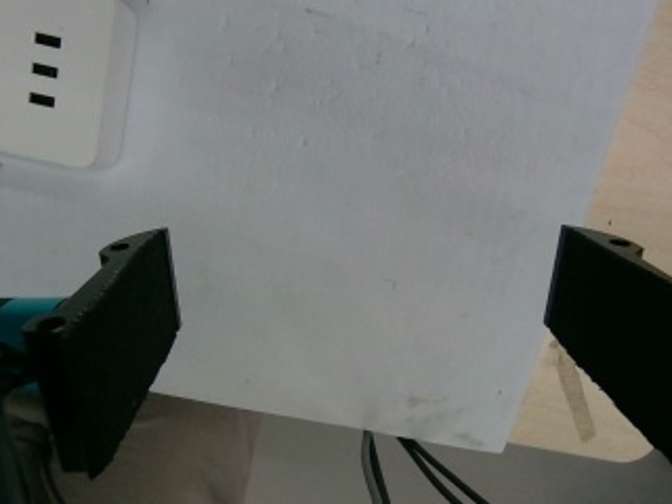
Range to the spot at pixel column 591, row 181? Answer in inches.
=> Approximately 10.6 in.
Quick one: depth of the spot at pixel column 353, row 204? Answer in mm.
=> Approximately 264 mm.
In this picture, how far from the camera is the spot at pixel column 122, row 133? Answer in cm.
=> Approximately 24.6 cm.
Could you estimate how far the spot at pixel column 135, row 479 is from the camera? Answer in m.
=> Approximately 0.408 m.
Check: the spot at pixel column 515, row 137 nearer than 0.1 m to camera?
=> No.
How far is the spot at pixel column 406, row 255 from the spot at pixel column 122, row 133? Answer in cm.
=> Approximately 17.5 cm.
